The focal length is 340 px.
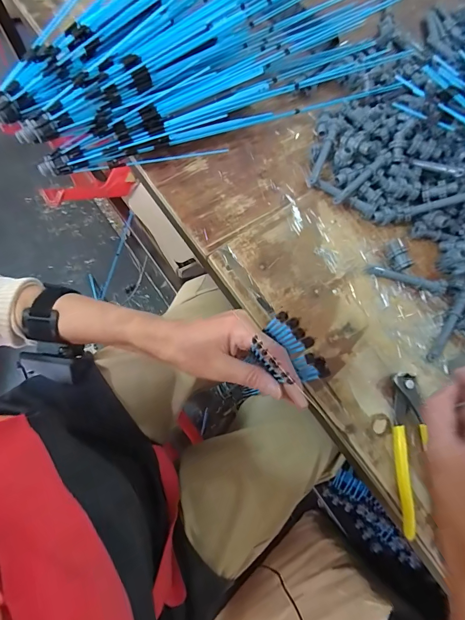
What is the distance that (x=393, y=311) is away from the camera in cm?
42.2

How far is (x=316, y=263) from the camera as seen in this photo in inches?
16.83

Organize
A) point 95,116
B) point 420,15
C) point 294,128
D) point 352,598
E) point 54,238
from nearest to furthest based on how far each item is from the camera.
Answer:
point 95,116
point 294,128
point 420,15
point 352,598
point 54,238

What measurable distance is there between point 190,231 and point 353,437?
1.011 feet

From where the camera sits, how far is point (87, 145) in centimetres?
40.6

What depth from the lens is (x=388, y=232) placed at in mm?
451

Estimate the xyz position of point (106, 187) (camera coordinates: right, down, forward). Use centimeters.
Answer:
(-36.1, -35.3, 97.3)

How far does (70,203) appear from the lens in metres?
1.299

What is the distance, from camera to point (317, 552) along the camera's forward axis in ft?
2.963

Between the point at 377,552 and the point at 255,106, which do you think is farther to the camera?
the point at 377,552

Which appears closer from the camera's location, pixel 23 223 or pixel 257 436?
pixel 257 436

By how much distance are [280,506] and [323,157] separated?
1.552 ft

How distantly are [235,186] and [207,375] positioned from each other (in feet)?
0.877

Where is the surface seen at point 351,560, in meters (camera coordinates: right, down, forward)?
(0.299, 0.630, 0.850)

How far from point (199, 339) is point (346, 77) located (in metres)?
0.475

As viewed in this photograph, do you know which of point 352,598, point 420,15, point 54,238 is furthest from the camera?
point 54,238

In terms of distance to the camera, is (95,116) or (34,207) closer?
(95,116)

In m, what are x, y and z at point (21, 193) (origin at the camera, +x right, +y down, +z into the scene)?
(-0.813, -0.450, 1.305)

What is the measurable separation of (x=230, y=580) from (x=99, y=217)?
1.240 m

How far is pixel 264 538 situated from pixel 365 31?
80.5cm

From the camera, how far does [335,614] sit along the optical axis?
0.763 m

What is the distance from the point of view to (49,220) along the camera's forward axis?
1298 mm

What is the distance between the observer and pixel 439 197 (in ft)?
1.412
